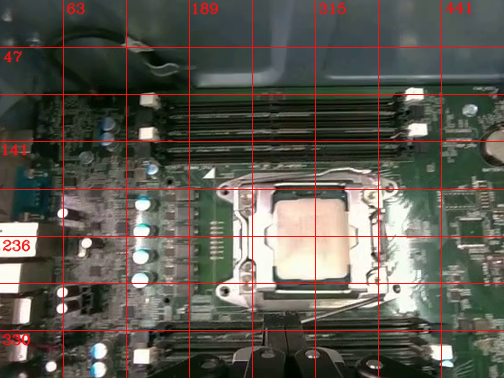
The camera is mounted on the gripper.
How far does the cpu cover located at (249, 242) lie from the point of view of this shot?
That's 19.5 cm.
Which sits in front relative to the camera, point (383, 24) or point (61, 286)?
The closer one is point (383, 24).
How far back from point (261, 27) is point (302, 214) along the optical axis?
Around 2.9 cm, I think.
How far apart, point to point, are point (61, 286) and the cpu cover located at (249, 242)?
Approximately 10.2 cm.
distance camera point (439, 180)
20.3 cm.
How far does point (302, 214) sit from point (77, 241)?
Roughly 12.7 cm.
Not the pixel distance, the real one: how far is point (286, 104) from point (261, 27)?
Best guess: 5.4 cm.
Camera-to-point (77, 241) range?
Its depth is about 20.2 cm.
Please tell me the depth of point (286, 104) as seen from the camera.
That's 21.0 cm.
